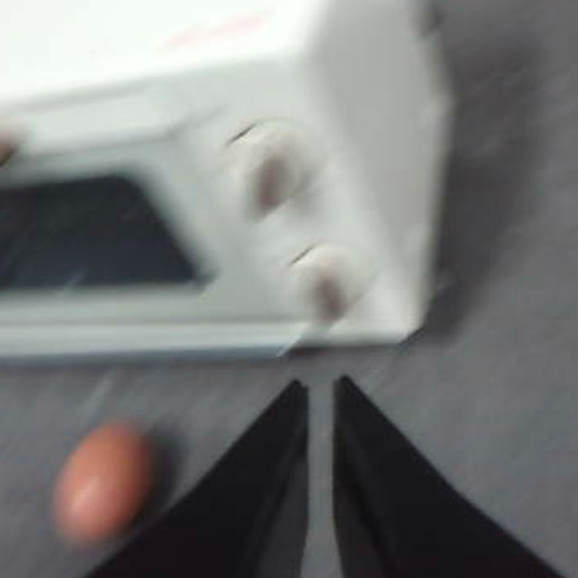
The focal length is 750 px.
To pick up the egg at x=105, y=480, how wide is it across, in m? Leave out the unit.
0.044
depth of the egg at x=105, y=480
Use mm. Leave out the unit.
371
